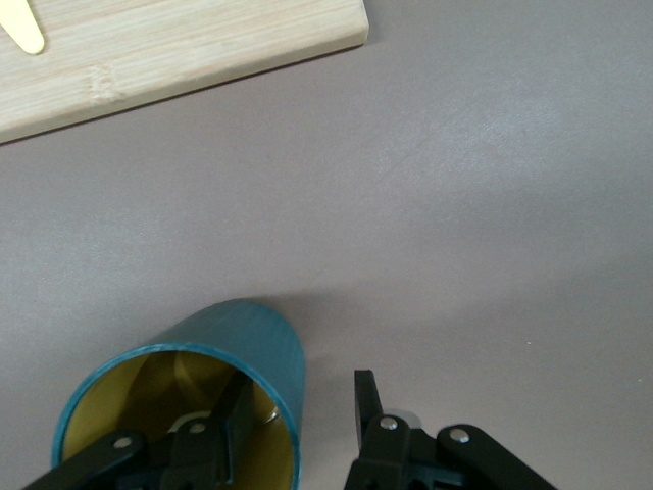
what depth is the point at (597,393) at Roughly 22.5 cm
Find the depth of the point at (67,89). Roughly 19.9 cm
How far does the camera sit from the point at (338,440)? Roughly 22.6 cm
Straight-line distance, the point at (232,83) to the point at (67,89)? Roughly 8.2 cm
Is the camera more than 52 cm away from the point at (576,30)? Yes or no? No
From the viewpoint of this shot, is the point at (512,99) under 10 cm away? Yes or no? No
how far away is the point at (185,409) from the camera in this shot Roughly 22.0 cm
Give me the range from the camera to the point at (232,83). Roughly 21.8 cm
